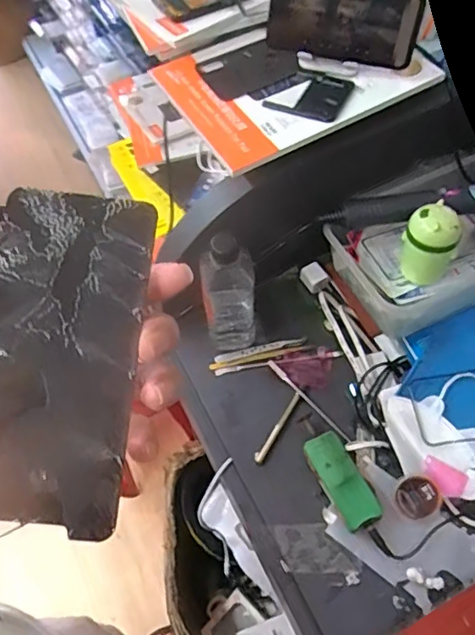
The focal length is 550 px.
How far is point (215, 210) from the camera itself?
58.9 centimetres

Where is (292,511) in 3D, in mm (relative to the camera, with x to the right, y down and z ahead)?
(60, 211, 615)

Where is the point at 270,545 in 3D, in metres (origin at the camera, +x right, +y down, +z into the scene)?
(0.035, 0.242, 0.604)

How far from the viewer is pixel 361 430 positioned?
63.5cm

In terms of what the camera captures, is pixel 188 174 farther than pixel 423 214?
Yes

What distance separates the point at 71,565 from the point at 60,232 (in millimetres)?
1322

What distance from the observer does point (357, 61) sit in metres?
0.582

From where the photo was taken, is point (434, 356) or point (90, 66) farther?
point (90, 66)

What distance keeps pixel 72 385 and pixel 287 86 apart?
18.44 inches

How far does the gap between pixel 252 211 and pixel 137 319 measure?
0.373 m

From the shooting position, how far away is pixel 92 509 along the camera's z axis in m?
0.228

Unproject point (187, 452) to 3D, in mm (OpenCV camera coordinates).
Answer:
(-100, 268, 1115)

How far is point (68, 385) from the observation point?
0.240m

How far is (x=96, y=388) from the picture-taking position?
24.1 centimetres

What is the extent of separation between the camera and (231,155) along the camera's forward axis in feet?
1.820

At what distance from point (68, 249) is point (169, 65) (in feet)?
1.493

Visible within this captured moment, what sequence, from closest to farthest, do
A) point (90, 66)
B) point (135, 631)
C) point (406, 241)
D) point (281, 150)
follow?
point (281, 150) < point (406, 241) < point (135, 631) < point (90, 66)

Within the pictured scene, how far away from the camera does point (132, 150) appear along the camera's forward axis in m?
1.096

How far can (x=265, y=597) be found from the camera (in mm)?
1148

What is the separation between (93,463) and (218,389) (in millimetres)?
456

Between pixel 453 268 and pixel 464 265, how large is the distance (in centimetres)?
1.4

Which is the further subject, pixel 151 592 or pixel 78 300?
pixel 151 592

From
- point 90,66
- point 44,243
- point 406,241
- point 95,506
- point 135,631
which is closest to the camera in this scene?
point 95,506
